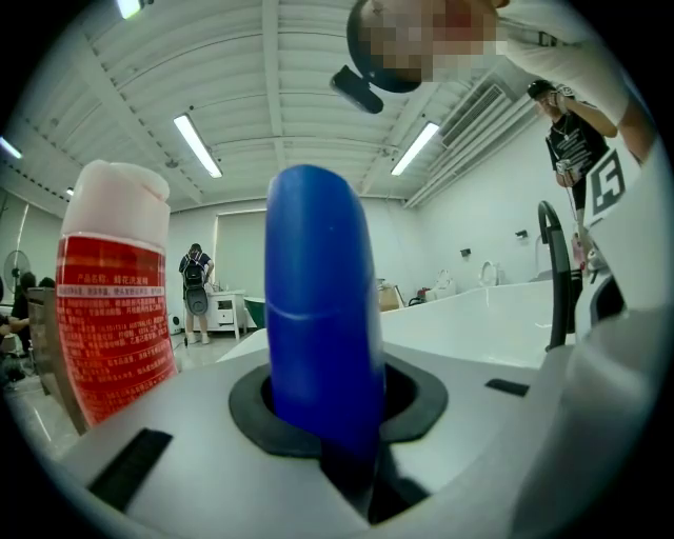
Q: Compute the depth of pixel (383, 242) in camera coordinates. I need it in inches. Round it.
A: roughly 142 inches
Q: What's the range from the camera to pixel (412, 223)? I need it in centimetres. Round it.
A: roughly 383 centimetres
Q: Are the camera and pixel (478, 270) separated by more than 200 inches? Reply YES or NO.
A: NO
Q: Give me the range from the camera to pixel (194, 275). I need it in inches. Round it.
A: roughly 78 inches
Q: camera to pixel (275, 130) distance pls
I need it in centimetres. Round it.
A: roughly 162 centimetres
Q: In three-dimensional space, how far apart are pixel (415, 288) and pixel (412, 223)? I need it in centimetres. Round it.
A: roughly 168 centimetres
